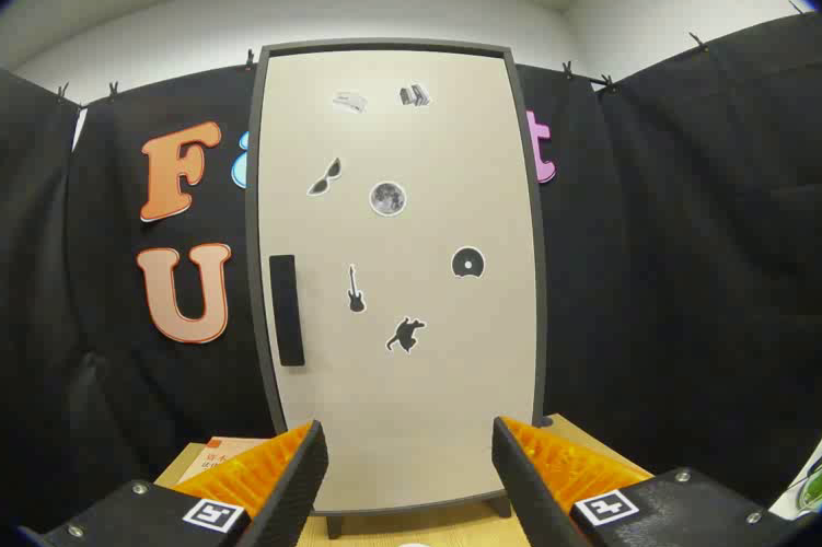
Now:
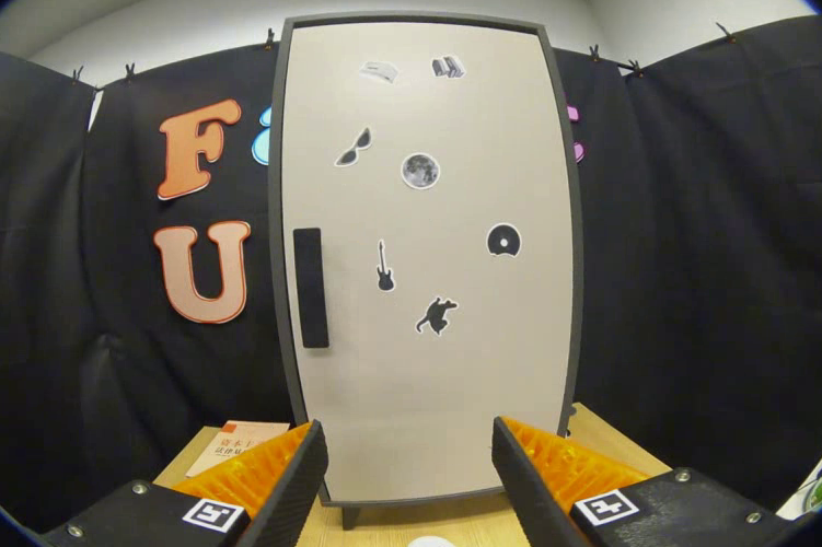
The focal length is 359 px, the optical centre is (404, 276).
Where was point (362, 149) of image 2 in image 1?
[333, 178]
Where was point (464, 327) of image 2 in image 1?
[432, 345]
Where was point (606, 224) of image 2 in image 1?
[579, 239]
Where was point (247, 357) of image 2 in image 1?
[228, 375]
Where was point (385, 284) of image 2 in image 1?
[356, 306]
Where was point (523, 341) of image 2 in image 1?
[490, 357]
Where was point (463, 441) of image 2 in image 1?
[441, 451]
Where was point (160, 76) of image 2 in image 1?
[142, 95]
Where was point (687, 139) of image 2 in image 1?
[659, 152]
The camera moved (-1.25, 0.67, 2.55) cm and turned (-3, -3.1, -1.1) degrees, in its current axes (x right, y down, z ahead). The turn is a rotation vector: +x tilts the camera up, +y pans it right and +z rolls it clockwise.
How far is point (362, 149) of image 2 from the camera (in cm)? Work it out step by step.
In image 1: (333, 178)
Lens distortion: too large to triangulate
Estimated depth ≈ 36.9 cm
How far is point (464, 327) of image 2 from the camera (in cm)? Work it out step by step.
In image 1: (432, 345)
Lens distortion: too large to triangulate
Estimated depth ≈ 39.6 cm
